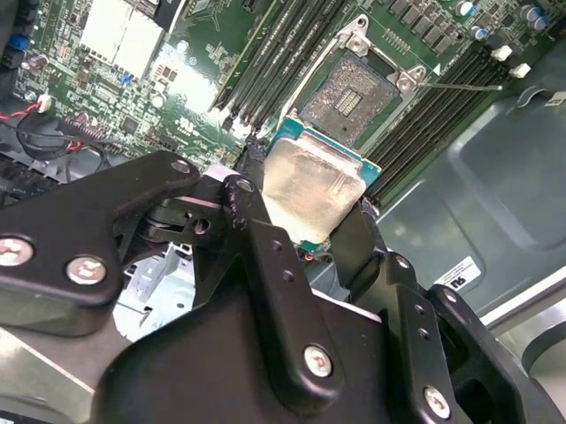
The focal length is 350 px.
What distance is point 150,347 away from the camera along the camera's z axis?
0.058 metres

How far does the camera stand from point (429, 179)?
28.8 cm

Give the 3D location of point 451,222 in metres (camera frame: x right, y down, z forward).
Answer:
(0.120, 0.008, 0.246)

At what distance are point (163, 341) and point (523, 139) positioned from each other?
0.259 metres

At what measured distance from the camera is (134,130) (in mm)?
282

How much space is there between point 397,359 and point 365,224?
2.66 inches

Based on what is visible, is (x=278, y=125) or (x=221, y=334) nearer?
(x=221, y=334)

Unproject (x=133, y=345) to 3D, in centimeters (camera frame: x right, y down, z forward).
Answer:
(-2.5, 2.3, 5.9)

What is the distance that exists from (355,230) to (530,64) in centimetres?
21.5

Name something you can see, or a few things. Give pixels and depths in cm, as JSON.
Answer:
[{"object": "cpu", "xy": [311, 181], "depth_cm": 14.1}]

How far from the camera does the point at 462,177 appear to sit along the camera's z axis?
0.259m

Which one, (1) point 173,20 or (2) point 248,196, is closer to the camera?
(2) point 248,196

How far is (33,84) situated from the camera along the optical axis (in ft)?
0.859

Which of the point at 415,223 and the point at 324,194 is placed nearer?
the point at 324,194

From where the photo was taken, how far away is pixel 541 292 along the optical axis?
16.9cm

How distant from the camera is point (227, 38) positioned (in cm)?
24.2

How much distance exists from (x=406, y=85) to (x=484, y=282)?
145 mm

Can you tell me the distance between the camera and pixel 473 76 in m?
0.252
